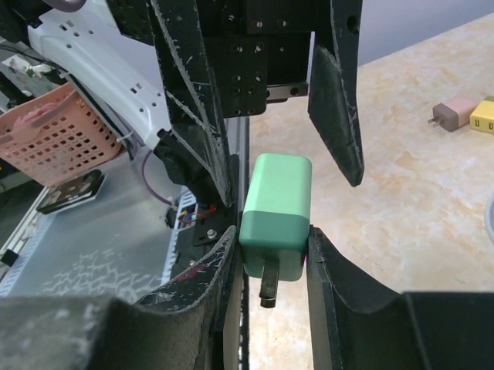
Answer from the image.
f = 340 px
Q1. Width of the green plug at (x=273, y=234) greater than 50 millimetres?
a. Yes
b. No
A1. b

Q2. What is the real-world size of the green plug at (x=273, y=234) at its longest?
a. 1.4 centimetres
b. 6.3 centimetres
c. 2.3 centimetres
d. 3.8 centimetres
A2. b

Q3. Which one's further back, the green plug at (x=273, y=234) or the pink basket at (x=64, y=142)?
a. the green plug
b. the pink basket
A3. b

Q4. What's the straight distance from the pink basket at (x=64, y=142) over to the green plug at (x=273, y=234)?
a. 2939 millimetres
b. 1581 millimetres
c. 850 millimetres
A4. c

